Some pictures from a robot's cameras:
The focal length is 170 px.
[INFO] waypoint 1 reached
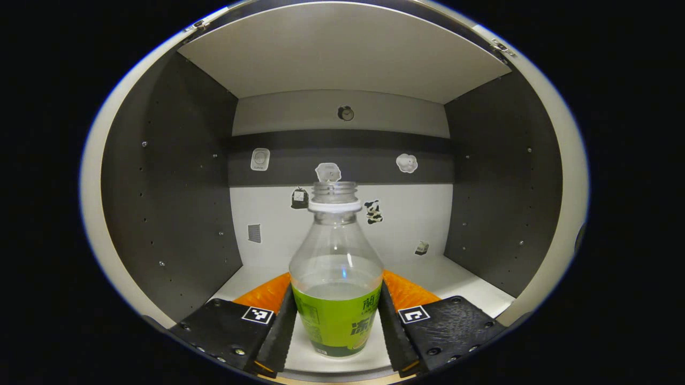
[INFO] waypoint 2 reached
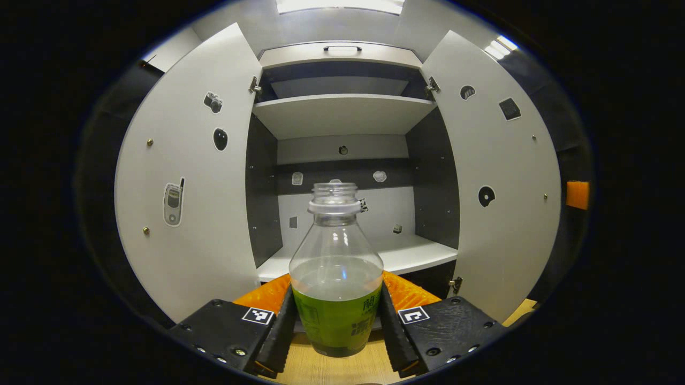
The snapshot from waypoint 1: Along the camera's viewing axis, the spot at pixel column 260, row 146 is 274mm out.
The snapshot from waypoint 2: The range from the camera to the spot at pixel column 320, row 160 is 559mm.
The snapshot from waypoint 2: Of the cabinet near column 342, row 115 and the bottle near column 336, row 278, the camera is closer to the bottle.
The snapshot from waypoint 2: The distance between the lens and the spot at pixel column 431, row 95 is 348mm.
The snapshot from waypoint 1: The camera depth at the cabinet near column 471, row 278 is 216mm.
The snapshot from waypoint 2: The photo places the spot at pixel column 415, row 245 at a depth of 440mm.
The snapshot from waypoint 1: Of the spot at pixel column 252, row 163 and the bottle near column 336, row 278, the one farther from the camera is the spot at pixel column 252, row 163.
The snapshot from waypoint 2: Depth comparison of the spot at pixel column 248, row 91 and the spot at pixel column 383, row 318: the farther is the spot at pixel column 248, row 91.
